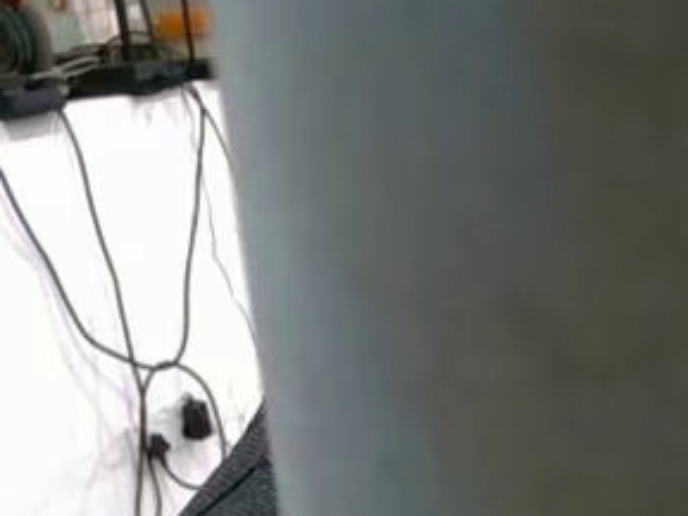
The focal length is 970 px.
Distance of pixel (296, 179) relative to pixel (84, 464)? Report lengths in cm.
145 cm.
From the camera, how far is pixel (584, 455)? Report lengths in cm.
5 cm.
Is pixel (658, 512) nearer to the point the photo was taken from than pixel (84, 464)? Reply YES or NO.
YES.
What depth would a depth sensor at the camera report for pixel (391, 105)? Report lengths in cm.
5 cm.
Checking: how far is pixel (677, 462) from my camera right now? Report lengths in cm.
5 cm.
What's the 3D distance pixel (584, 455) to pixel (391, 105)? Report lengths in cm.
2 cm.
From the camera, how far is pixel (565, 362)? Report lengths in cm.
5 cm.
